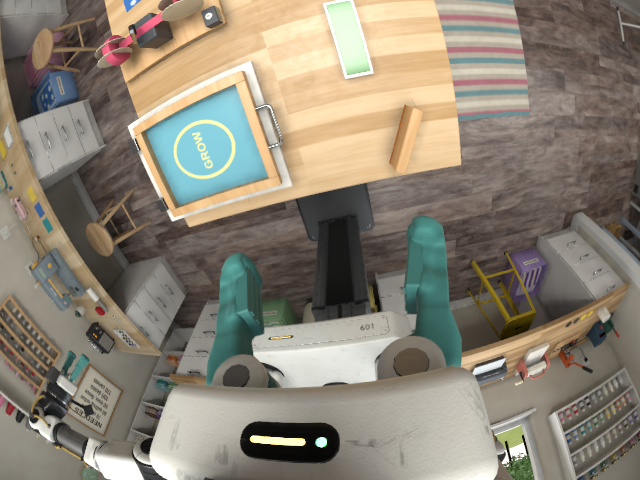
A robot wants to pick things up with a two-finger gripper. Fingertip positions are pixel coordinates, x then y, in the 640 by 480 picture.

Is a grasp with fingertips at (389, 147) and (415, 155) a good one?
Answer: Yes

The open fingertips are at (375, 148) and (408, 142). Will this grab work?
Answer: No

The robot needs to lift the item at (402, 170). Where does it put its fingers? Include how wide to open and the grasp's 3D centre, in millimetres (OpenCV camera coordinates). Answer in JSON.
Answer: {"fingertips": [[389, 140], [421, 137]], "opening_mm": 80, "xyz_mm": [201, -237, 555]}

